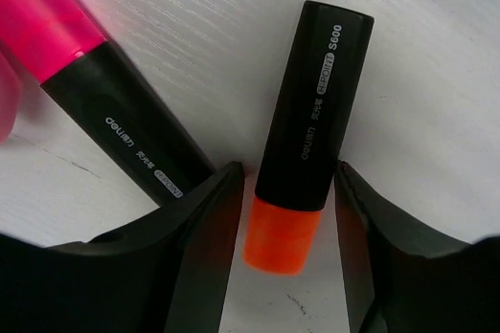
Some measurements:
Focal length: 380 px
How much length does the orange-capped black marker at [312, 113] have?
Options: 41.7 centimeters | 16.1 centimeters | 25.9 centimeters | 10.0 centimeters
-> 10.0 centimeters
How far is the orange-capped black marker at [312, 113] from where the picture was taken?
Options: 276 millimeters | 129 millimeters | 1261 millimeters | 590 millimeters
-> 129 millimeters
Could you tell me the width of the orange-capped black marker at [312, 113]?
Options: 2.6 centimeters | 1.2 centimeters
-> 2.6 centimeters
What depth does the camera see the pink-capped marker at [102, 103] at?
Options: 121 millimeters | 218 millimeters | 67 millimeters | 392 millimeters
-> 121 millimeters
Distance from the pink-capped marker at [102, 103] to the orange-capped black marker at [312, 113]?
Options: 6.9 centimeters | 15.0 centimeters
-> 6.9 centimeters
